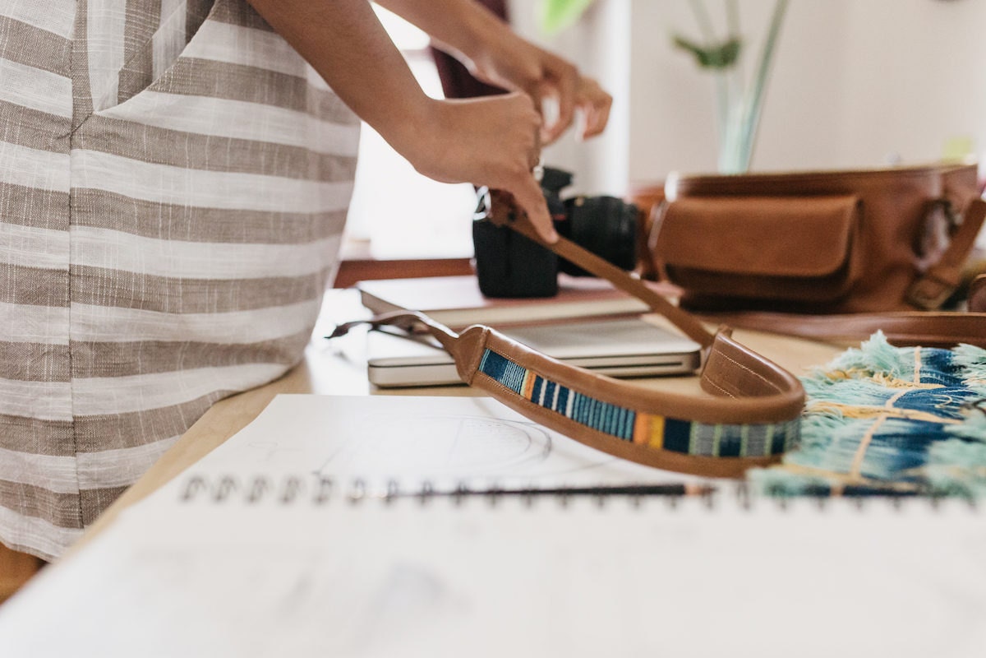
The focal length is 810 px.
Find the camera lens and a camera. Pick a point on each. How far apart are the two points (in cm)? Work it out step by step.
Camera lens: at (601, 230), depth ≈ 78.4 cm
Camera: at (539, 263), depth ≈ 71.6 cm
Gap across the image ≈ 7.4 cm
Depth gap = 78.4 - 71.6 = 6.8 cm
Distance = √(gap across the image² + depth gap²) = √(7.4² + 6.8²) = 10.0 cm
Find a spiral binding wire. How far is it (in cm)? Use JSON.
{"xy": [499, 493], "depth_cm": 33.0}
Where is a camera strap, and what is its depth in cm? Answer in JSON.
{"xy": [632, 410], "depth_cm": 38.6}
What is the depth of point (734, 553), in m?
0.305
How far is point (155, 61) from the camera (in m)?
0.508
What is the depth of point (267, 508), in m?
0.319
